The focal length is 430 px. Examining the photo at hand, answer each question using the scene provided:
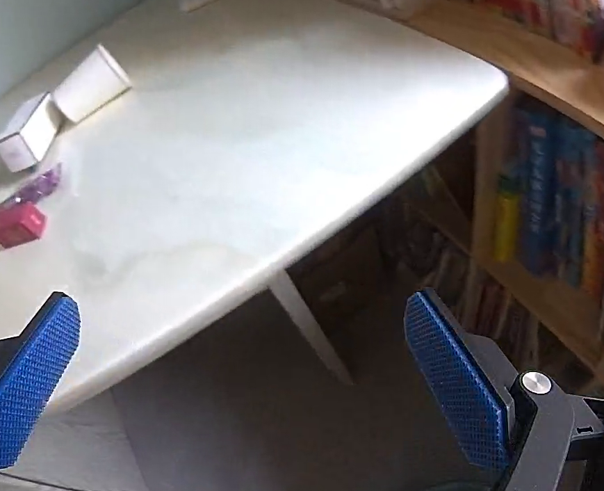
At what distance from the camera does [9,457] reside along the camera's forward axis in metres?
0.066

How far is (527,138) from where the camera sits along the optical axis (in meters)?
0.440

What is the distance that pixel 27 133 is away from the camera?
39.7 centimetres

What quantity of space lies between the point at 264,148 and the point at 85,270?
184 millimetres

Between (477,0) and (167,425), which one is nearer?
(477,0)

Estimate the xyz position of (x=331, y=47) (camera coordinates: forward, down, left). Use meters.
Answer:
(0.406, -0.202, -0.035)

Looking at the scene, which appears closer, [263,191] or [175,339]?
[175,339]

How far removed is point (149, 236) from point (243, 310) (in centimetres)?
83.8

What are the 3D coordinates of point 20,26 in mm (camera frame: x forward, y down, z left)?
(591, -399, 523)

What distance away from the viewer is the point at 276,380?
1.017 meters

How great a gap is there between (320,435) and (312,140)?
0.779m

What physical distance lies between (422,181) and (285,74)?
1.252ft

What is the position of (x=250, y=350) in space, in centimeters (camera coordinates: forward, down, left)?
(107.5, 27.2, 12.6)

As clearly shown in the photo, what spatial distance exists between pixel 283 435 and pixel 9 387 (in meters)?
0.959

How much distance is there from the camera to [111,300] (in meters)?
0.301

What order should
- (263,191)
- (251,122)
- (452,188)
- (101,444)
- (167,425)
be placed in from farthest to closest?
1. (167,425)
2. (101,444)
3. (452,188)
4. (251,122)
5. (263,191)

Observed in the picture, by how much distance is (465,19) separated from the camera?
1.284 ft

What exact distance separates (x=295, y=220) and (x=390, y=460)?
76.4cm

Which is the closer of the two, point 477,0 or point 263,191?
point 263,191

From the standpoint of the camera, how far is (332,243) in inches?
32.20

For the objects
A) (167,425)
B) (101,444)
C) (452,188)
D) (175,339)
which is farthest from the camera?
(167,425)

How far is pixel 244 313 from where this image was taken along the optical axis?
1.138 m

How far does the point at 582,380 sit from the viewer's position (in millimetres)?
660
